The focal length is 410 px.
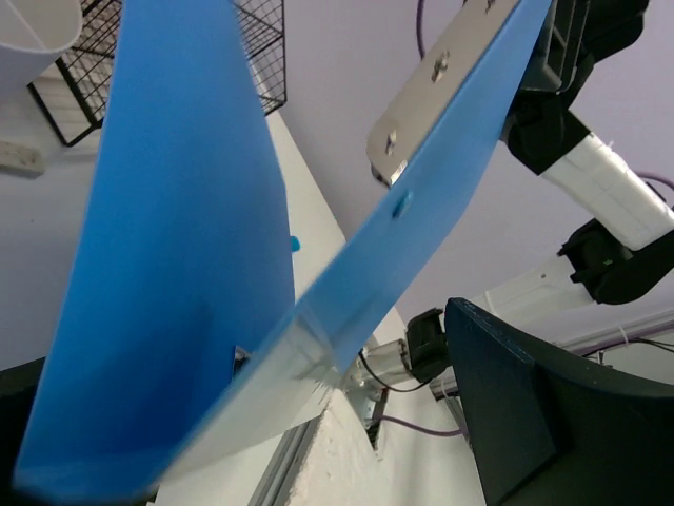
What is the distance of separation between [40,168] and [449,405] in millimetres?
988

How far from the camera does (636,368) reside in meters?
0.842

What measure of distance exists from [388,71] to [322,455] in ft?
2.265

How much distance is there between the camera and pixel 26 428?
2.47 inches

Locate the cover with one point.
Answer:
(180,242)

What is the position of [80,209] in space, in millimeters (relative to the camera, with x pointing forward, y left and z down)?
(339, 215, -41)

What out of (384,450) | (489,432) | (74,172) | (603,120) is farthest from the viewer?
(603,120)

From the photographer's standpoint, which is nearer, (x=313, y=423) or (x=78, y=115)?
(x=78, y=115)

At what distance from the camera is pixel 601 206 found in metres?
0.426

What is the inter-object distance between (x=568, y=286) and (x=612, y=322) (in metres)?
0.426

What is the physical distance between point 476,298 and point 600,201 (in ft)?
0.720

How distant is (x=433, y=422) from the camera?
0.893 m

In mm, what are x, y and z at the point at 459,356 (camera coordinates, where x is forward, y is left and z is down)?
(129, -38, 31)

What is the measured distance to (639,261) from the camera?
0.462 m

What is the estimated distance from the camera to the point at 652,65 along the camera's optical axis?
2.236 ft

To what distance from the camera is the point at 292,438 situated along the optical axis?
1.519ft

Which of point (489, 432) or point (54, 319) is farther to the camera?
point (54, 319)

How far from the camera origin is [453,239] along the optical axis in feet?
2.897
